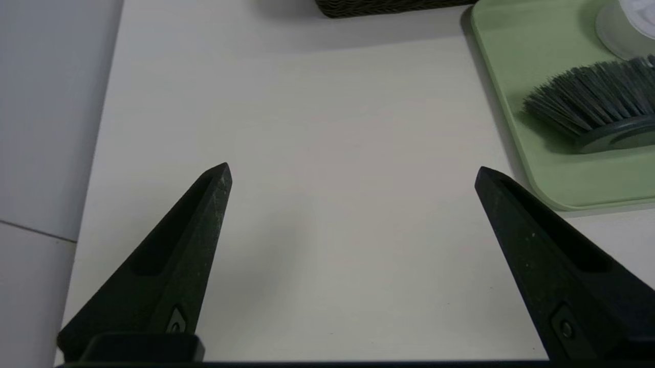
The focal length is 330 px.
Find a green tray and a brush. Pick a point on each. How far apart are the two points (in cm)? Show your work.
Green tray: at (535, 33), depth: about 37.0 cm
Brush: at (594, 101), depth: about 28.1 cm
Gap in the image plane: about 10.0 cm
Depth gap = 37.0 - 28.1 = 8.9 cm
Total distance = sqrt(gap in the image plane^2 + depth gap^2) = sqrt(10.0^2 + 8.9^2) = 13.4 cm
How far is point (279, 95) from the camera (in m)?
0.36
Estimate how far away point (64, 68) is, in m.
0.33
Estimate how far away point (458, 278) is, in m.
0.28
